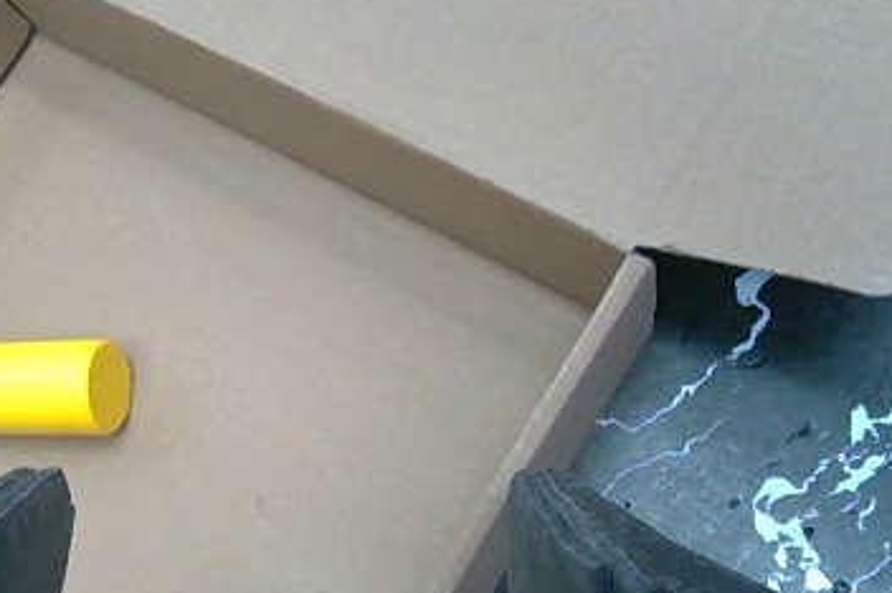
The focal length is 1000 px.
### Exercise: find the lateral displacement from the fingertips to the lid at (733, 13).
Maybe 10.6 cm right.

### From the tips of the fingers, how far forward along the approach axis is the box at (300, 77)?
15.1 cm along the approach axis.

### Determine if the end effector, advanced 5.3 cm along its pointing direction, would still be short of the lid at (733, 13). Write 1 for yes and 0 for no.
1

